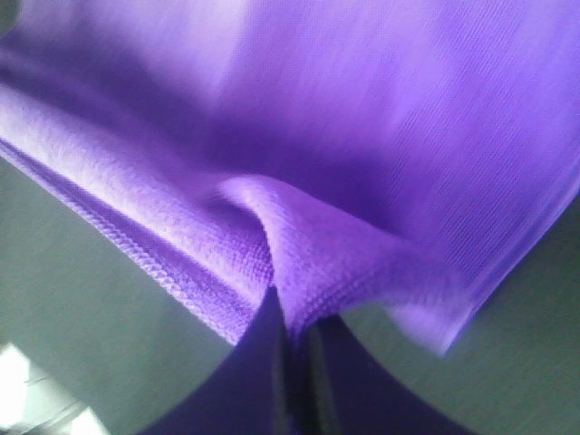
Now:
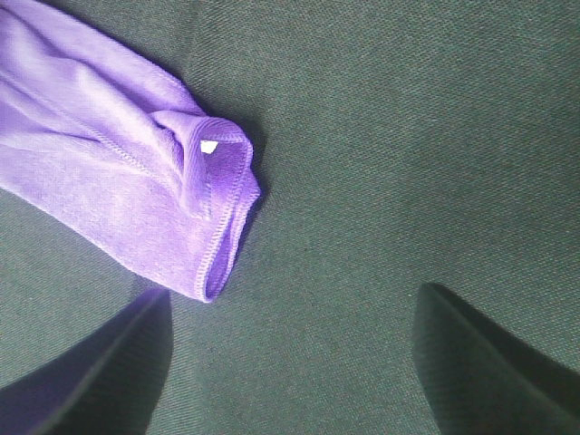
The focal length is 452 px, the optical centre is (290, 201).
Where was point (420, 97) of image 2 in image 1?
out of view
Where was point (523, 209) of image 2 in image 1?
out of view
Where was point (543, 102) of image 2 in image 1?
out of view
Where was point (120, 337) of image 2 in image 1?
on the gripper
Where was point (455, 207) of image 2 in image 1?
out of view
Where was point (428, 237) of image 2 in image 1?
out of view
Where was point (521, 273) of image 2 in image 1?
out of view
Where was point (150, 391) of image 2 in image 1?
on the gripper
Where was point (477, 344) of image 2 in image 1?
on the gripper
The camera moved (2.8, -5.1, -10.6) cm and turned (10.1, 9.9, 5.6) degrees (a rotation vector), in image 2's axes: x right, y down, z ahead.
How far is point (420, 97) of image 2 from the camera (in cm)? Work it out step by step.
Match in image 1: out of view, so can't triangulate
Depth by eye ~ 24.8 cm
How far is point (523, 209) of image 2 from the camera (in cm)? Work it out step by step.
Match in image 1: out of view, so can't triangulate
Depth by eye ~ 23.6 cm
